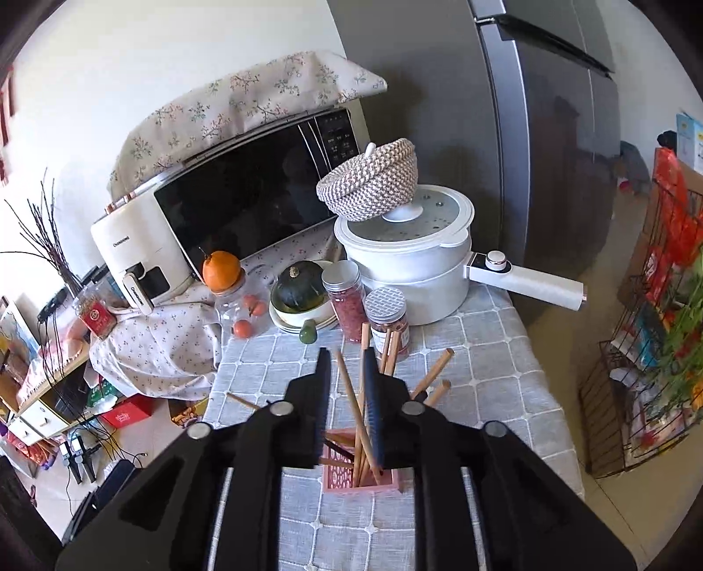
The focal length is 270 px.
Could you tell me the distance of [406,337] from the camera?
0.405 meters

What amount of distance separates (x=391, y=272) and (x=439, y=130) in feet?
1.307

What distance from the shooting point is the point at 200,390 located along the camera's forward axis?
2.322 ft

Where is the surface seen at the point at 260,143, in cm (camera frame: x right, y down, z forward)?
(-17.3, -29.8, 47.0)

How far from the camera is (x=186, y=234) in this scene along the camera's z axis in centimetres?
50.4

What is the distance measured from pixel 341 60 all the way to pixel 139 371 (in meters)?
0.935

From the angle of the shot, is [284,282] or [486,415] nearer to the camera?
[486,415]

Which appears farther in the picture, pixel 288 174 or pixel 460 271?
pixel 288 174

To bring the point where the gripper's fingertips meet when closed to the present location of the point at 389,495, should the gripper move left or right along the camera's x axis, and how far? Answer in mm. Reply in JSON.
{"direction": "right", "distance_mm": 54}

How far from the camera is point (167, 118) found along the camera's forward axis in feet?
1.146

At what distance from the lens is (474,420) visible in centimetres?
31.9

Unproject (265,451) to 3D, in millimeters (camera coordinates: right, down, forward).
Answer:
(-22, 43, 61)

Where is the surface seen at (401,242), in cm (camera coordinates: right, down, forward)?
(7.7, -6.6, 36.5)

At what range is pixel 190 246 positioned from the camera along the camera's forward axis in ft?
1.710

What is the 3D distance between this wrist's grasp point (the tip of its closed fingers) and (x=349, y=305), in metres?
0.296

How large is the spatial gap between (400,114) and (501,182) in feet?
1.148

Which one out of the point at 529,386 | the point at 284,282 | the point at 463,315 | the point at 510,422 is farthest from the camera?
the point at 284,282

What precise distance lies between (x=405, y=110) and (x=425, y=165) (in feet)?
0.533

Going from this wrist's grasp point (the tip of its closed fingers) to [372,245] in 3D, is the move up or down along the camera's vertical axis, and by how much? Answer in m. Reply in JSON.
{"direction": "up", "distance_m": 0.101}

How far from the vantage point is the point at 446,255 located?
0.367 metres

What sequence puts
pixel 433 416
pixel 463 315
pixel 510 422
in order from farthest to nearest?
pixel 463 315 → pixel 510 422 → pixel 433 416

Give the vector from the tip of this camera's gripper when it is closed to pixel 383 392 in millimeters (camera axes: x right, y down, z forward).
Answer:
(12, 0, -38)

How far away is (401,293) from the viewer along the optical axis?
382 millimetres

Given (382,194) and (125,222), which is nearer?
(382,194)

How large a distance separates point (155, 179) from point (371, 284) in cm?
47.7

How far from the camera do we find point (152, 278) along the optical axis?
55.9 centimetres

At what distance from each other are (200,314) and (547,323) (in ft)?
3.359
